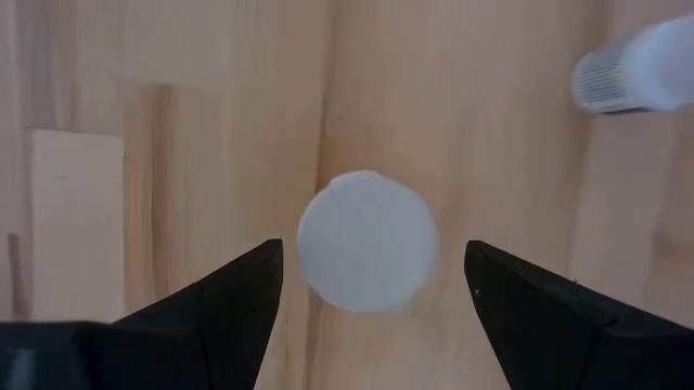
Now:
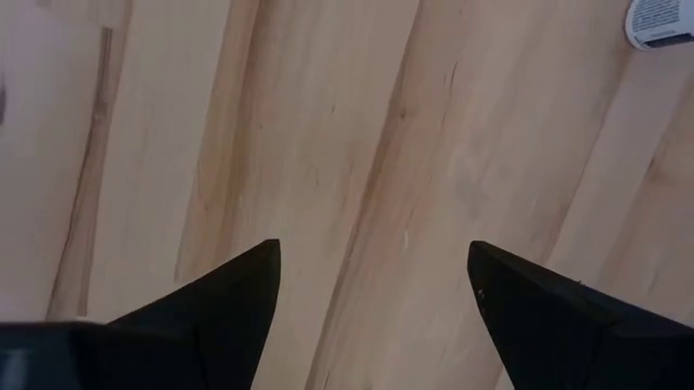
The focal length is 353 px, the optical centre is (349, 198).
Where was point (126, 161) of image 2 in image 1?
hidden
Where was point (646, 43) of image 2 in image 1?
[602, 113]
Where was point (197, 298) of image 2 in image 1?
on the gripper
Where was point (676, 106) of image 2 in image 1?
[668, 165]
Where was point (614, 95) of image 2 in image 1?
[583, 171]
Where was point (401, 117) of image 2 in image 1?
hidden
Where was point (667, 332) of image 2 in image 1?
on the gripper
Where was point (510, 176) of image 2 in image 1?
hidden
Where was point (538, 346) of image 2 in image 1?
on the gripper
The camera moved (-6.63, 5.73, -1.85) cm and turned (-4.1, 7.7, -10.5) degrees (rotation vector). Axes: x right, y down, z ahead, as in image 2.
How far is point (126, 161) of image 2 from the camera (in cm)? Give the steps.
In image 1: hidden, so can't triangulate
Depth ≈ 18.1 cm
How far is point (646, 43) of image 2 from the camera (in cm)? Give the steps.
In image 1: (602, 113)
Lens distortion: small
With the camera's turn undone = (602, 113) rotated by (4.1, -7.7, 10.5) degrees = (552, 135)
Shift in x = 552 - 646 = -94 px
Pixels from centre = 552 - 349 = 203 px
Depth = (focal length · move right - pixels from centre · move ahead) / shift = (353 · (-6.63) - 203 · (-1.85)) / (-94) = (-2340.39 - (-375.55)) / (-94) = -1964.84 / (-94) = 20.9 cm
